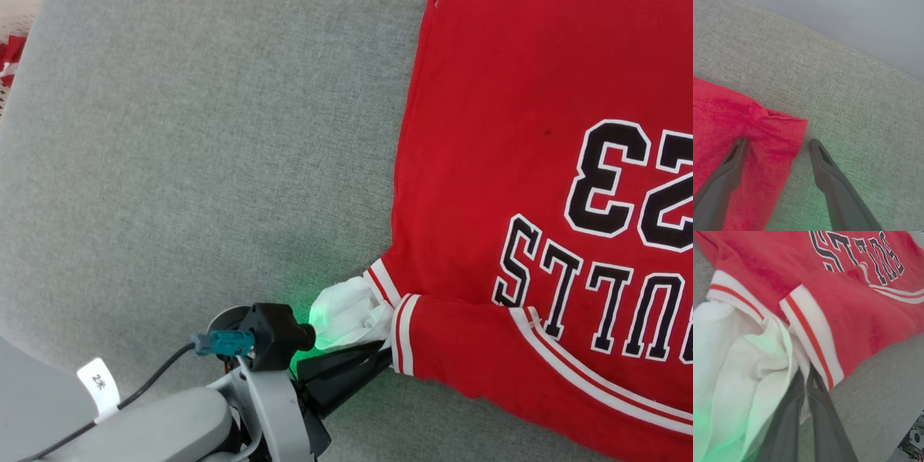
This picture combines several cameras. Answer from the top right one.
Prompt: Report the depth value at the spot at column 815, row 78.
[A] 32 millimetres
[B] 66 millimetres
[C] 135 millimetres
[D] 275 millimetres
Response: C

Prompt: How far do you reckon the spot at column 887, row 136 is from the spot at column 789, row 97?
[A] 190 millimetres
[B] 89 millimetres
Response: B

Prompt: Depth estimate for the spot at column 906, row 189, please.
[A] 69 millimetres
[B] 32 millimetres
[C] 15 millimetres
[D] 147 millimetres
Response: D

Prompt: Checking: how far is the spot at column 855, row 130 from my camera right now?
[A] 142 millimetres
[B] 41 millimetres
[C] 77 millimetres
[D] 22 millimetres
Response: A

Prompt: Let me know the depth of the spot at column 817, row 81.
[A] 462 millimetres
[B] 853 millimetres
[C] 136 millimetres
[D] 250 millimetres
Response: C

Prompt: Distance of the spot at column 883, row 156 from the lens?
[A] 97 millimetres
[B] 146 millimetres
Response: B

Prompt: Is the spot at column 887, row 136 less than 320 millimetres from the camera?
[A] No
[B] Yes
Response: B

